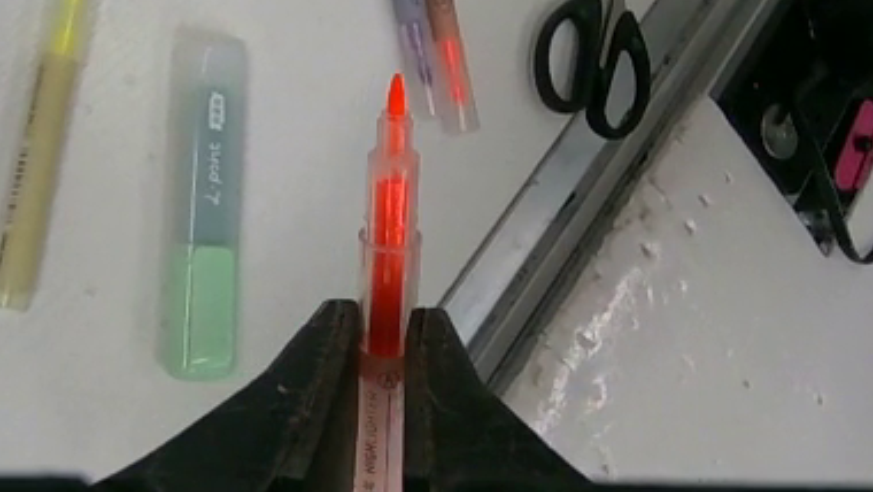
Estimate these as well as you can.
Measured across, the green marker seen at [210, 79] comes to 0.02 m.
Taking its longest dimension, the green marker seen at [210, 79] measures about 0.12 m.
